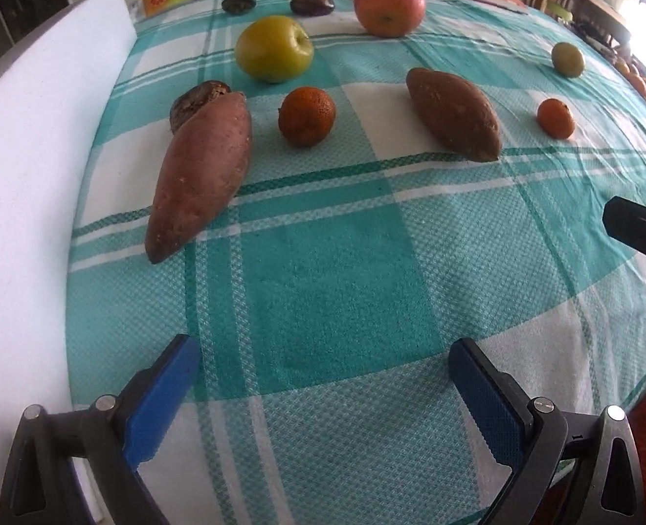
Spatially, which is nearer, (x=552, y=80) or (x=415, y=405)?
(x=415, y=405)

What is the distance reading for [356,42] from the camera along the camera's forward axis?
0.212 meters

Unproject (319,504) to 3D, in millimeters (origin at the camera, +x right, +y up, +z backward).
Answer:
(-1, -90, -85)

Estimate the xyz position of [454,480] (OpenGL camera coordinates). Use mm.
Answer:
(51, -85, -87)

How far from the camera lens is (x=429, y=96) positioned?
0.141 meters

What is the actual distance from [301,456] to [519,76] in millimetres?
341

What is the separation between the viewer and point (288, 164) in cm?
14.9

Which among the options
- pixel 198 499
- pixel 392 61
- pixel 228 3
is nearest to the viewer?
pixel 198 499

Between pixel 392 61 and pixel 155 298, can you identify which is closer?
pixel 155 298

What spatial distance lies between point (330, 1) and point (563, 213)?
1.006ft

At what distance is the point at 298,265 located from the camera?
12.5cm

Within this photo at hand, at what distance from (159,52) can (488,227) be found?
34.0 centimetres

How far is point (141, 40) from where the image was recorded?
0.253 m

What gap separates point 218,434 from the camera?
0.096m

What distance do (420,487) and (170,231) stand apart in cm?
14.1

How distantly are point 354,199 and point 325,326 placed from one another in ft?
0.200

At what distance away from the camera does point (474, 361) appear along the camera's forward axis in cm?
8.9

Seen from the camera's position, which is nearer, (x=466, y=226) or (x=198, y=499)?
(x=198, y=499)

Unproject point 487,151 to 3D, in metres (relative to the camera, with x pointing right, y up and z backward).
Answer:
(0.082, 0.055, -0.127)

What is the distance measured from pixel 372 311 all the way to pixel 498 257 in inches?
2.62

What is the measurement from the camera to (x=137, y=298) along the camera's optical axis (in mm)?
118

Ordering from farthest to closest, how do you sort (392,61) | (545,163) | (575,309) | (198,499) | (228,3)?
(228,3)
(392,61)
(545,163)
(575,309)
(198,499)

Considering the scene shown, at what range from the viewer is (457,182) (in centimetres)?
14.3
